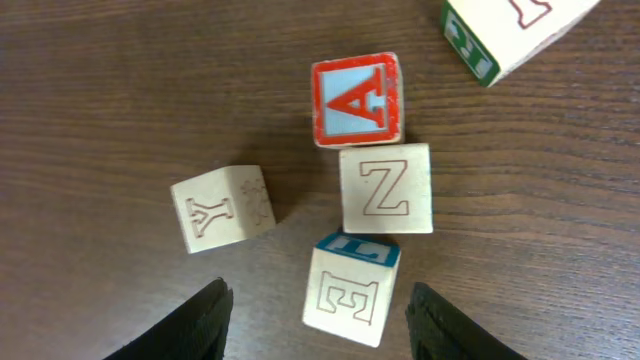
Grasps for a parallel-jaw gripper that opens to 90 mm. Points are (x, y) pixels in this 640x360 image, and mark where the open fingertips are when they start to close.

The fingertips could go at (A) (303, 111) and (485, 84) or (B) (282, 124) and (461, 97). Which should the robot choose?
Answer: B

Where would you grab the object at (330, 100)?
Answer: [[307, 157], [454, 137]]

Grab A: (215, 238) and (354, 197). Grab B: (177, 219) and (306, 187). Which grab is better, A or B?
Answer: B

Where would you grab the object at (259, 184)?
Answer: [[216, 142], [257, 268]]

